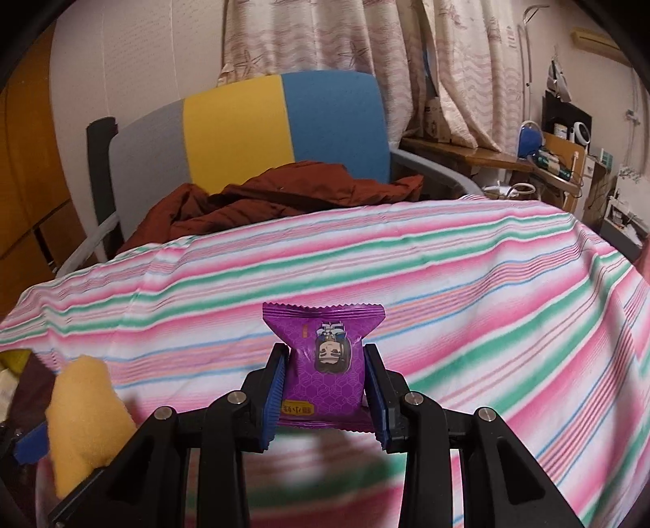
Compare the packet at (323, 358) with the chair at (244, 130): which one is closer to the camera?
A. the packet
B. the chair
A.
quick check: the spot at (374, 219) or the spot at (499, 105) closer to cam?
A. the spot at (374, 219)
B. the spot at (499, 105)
A.
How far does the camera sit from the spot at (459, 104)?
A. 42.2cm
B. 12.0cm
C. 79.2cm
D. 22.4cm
C.
